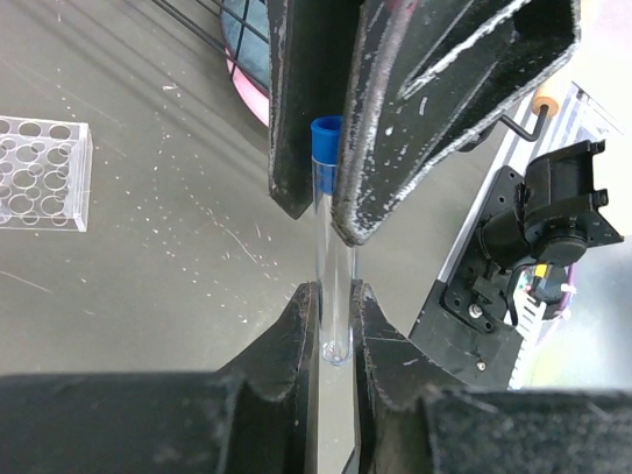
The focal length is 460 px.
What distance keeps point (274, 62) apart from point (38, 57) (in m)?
0.360

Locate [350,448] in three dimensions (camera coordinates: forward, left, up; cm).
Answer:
(37.2, -2.9, -17.5)

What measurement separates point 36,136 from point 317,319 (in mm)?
317

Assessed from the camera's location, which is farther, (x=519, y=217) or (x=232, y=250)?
(x=519, y=217)

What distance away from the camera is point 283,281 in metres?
0.397

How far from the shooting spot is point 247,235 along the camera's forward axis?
1.308 feet

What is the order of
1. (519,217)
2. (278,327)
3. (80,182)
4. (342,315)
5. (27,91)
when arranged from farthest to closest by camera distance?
(519,217), (27,91), (80,182), (342,315), (278,327)

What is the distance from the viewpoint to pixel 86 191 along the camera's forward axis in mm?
362

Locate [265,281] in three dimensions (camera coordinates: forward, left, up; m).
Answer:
(0.392, 0.043, -0.038)

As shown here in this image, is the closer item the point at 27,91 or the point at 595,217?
the point at 595,217

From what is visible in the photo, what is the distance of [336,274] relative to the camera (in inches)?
5.50

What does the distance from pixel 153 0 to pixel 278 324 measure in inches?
17.10

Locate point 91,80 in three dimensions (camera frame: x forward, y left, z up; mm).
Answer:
(393, 192, 133)

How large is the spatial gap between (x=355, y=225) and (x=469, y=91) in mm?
48

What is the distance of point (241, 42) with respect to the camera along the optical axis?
37.2 centimetres

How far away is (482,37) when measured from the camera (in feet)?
0.370

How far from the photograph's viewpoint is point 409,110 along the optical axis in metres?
0.103

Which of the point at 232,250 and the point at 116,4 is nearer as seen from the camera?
the point at 232,250

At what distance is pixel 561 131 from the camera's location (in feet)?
1.918

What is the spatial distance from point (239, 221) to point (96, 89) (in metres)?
0.165

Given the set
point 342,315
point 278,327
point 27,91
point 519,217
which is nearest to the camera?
point 278,327

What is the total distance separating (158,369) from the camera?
34.3cm

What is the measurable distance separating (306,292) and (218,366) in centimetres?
25.2
